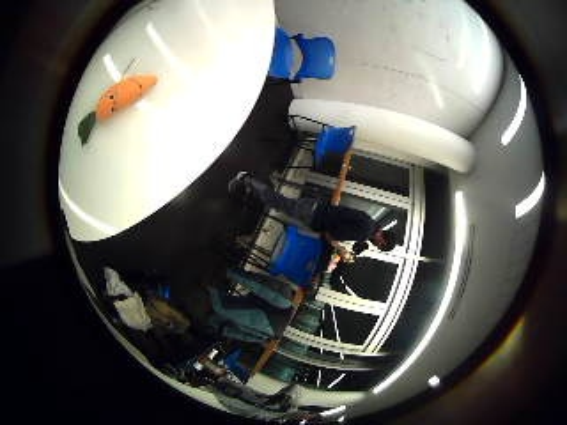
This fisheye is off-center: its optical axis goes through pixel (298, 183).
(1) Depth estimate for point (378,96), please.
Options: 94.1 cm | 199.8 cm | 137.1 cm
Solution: 137.1 cm
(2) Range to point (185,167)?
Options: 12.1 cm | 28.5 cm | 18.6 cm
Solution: 28.5 cm
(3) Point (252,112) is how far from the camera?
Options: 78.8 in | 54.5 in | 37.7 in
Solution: 54.5 in
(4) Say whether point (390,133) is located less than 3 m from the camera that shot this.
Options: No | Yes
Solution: Yes
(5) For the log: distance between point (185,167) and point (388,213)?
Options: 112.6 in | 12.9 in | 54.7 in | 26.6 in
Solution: 112.6 in
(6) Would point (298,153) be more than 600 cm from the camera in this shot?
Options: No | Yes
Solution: No
